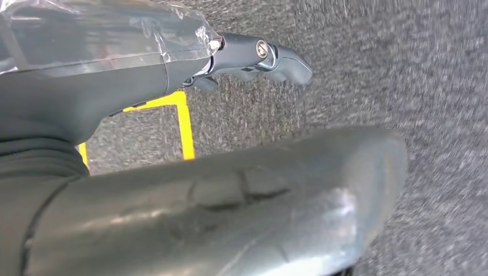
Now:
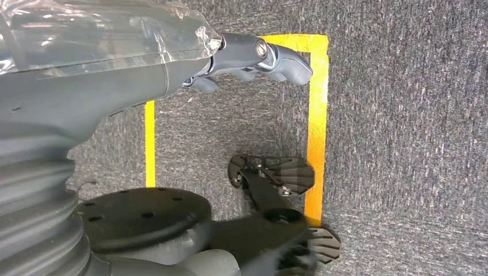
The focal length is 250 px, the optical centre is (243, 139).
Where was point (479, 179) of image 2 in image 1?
out of view
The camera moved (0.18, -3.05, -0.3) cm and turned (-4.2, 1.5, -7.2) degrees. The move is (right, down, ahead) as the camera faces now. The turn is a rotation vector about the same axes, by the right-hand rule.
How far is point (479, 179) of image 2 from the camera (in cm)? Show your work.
Match in image 1: out of view, so can't triangulate
Estimated depth: about 46.2 cm
